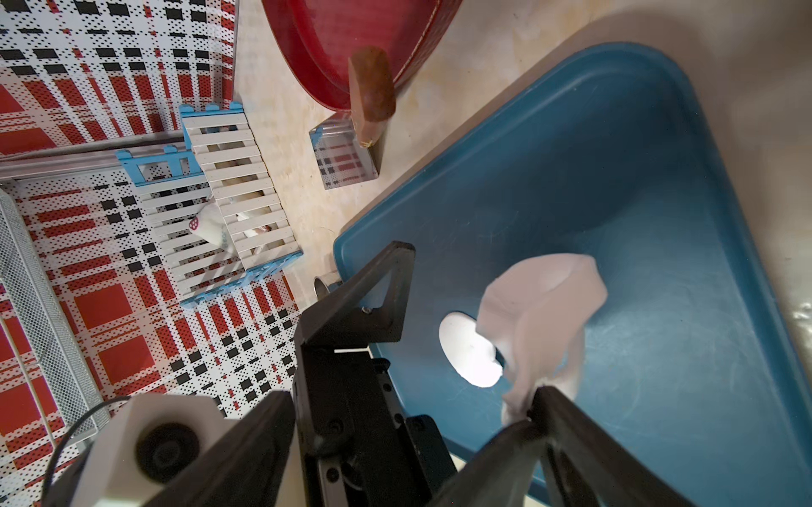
Input: how much to nudge the hand left or right for the blue tray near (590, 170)
(Unit: centimetres) Answer in JSON. Count right as positive.
Output: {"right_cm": 9.0}
Input: would 10 cm of forward travel leave the gripper short of the blue tray
Answer in JSON.
Output: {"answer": false}
Input: In the robot's wrist image, does the tool tip move up or down to aim at the blue tray? Answer in JSON.
Output: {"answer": "up"}
